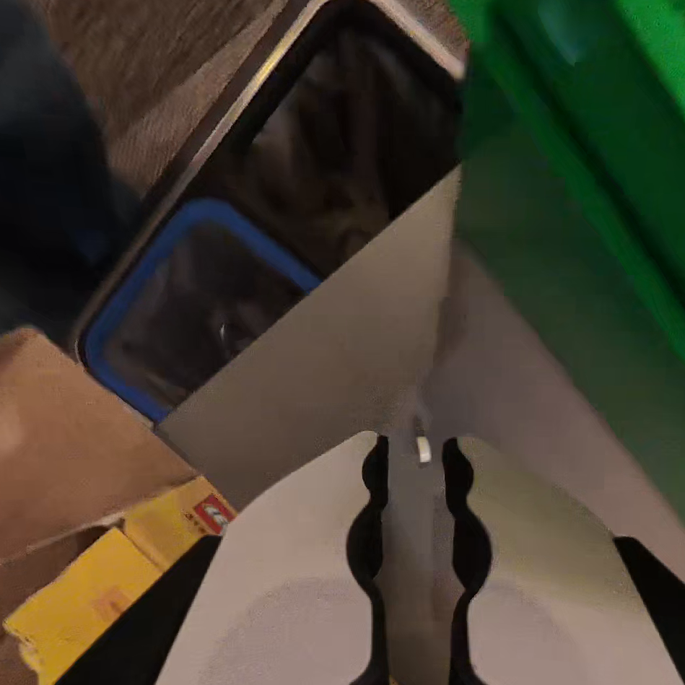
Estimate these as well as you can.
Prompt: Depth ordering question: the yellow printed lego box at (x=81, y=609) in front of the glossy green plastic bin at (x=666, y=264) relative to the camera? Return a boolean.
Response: false

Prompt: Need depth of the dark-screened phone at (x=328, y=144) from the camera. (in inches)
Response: 26.0 inches.

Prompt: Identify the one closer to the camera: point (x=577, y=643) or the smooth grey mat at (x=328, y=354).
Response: I'd say point (x=577, y=643).

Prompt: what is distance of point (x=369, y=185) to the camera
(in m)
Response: The camera is 0.776 metres from point (x=369, y=185).

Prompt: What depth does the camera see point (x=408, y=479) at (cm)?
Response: 18.1 centimetres or so.

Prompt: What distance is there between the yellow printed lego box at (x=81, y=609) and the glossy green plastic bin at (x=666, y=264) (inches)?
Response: Just about 5.0 inches.

